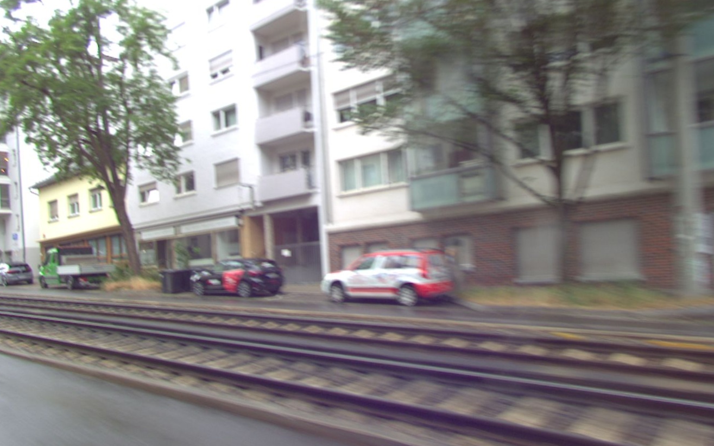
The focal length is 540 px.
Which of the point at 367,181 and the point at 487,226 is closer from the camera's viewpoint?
the point at 487,226

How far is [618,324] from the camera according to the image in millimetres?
12078

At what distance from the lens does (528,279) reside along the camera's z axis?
727 inches

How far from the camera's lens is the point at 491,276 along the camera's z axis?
62.6 ft

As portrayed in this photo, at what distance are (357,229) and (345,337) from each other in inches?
472

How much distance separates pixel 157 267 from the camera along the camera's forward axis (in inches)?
1228

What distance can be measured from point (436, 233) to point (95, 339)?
12764mm

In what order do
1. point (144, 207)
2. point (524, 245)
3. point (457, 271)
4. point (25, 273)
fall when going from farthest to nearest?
point (25, 273)
point (144, 207)
point (524, 245)
point (457, 271)

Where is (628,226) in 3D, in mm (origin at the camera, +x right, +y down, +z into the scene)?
(8039, 125, 16804)

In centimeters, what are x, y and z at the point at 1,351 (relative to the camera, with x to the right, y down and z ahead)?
(-634, 222, 910)

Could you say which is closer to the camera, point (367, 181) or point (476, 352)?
point (476, 352)

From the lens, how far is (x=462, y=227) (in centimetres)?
1972

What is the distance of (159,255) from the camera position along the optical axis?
1331 inches

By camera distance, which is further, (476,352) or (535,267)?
(535,267)

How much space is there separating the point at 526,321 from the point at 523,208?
20.2ft

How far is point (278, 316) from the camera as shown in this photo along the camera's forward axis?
13.2 m

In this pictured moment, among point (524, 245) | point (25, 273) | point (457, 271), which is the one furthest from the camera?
point (25, 273)

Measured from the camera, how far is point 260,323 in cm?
1259

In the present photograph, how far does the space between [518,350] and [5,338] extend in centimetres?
1016

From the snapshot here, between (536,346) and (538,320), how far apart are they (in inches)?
184

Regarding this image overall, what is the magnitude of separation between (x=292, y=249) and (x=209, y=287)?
5071mm

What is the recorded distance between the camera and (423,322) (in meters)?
12.4

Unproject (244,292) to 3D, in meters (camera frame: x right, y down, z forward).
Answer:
(-4.21, 2.49, 19.82)
